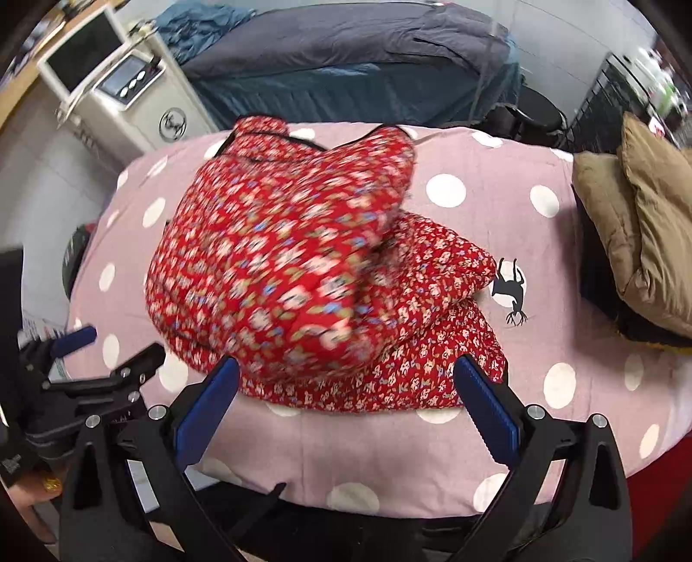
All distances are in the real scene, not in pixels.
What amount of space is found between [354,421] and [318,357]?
0.822 ft

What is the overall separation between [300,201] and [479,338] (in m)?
0.262

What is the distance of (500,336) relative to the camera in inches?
13.19

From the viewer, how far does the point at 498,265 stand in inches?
14.39

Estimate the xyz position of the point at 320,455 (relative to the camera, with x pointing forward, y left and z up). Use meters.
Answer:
(0.311, 0.031, -0.225)

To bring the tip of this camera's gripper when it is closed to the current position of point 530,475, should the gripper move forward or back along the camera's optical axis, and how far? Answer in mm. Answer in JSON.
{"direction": "back", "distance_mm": 87}

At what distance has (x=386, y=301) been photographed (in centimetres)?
18.2

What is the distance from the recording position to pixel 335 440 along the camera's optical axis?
12.42 inches

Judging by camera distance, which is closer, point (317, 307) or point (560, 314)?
point (317, 307)

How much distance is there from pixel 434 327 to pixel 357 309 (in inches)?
6.34

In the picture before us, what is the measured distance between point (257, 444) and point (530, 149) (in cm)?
75.9

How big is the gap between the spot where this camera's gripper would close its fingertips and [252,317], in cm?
5.2

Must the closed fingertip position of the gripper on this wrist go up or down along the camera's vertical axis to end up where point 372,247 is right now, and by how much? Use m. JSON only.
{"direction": "up", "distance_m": 0.059}

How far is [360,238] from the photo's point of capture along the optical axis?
13.2cm

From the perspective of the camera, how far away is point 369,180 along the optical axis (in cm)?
15.8

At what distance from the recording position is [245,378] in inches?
10.31

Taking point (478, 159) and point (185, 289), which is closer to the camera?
point (185, 289)

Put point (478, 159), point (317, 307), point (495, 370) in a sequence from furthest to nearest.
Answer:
point (478, 159), point (495, 370), point (317, 307)

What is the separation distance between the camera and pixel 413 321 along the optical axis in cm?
25.2

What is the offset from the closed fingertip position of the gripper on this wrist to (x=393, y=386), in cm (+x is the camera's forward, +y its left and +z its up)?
(13.7, -5.2, -6.6)

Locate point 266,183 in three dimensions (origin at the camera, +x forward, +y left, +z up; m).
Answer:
(0.199, 0.062, 0.087)

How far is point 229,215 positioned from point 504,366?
332 mm

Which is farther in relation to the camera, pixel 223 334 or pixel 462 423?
pixel 462 423

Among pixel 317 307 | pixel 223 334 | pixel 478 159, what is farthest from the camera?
pixel 478 159

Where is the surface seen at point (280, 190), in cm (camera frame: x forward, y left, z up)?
(19.2, 4.8, 7.6)

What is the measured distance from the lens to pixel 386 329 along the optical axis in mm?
164

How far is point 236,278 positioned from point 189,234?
10.7 cm
